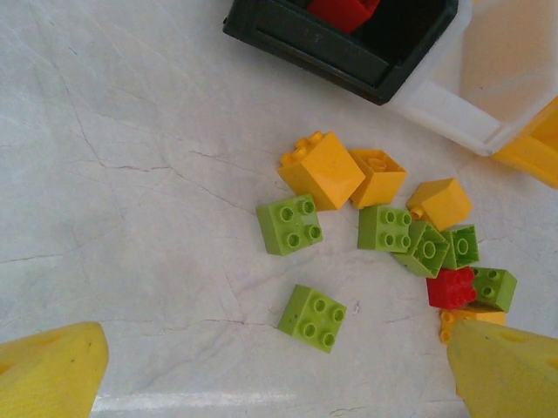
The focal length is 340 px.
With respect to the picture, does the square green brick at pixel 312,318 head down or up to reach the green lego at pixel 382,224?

up

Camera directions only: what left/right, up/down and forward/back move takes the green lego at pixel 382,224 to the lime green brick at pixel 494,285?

right 109 millimeters, down 53 millimeters and forward 43 millimeters

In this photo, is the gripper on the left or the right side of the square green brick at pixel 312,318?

left

